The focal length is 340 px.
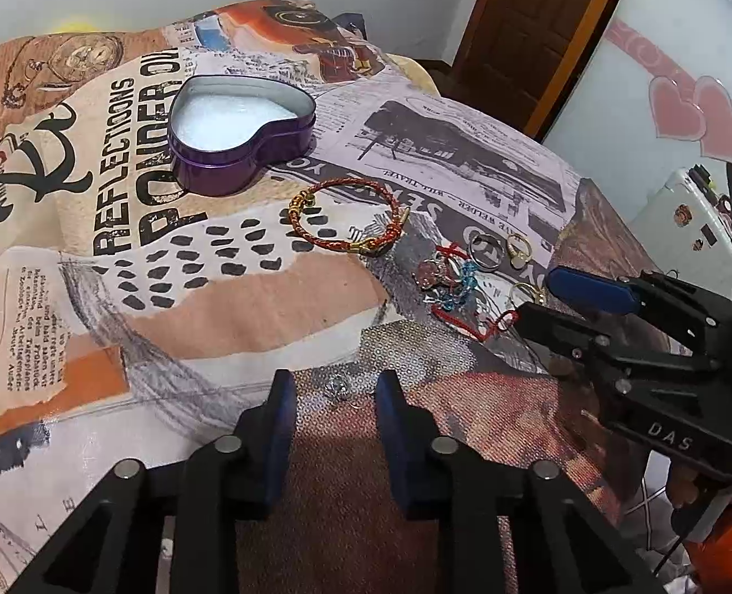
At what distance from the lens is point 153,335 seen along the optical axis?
0.113 metres

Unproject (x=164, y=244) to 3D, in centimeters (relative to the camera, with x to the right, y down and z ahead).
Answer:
(-10.4, -2.8, 15.4)

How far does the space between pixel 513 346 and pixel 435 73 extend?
2.251 meters

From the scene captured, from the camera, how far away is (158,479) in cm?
6.2

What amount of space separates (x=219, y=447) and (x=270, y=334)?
2.72 inches

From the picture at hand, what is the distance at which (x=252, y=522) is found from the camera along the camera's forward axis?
84 mm

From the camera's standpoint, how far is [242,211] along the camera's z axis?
0.180m

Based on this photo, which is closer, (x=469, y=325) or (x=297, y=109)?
(x=469, y=325)

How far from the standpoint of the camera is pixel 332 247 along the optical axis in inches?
6.72

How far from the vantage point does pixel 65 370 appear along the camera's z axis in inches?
3.35

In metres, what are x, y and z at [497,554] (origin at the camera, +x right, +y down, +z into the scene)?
(0.025, 0.046, 0.045)

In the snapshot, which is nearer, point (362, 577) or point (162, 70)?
point (362, 577)

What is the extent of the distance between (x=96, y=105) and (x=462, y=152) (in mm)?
315

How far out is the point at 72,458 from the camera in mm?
68

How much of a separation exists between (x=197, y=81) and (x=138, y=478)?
250mm

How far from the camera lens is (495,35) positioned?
4.681 feet

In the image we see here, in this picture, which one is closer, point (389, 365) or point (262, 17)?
point (389, 365)
